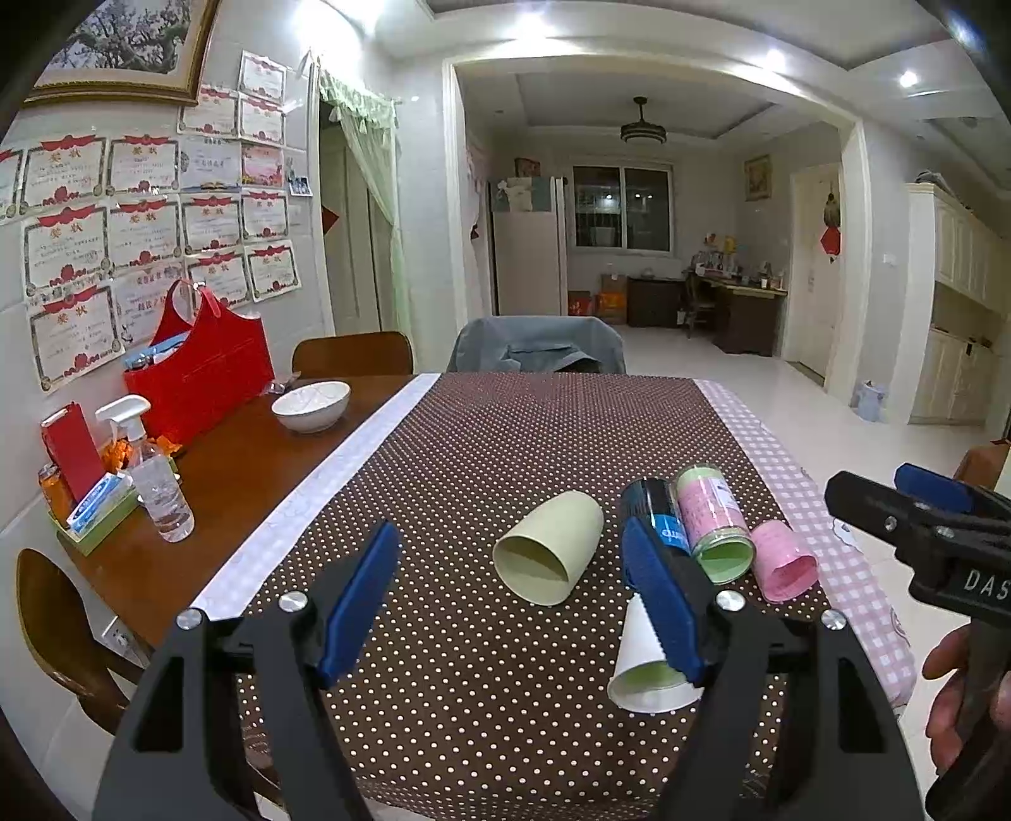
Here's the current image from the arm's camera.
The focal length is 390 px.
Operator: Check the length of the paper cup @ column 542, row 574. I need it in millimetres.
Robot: 117
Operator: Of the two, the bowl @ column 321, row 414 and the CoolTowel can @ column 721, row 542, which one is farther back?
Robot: bowl
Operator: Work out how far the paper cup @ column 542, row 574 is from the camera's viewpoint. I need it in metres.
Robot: 0.358
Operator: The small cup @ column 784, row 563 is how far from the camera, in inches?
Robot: 10.8
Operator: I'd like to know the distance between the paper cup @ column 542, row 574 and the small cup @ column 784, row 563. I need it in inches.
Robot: 9.3
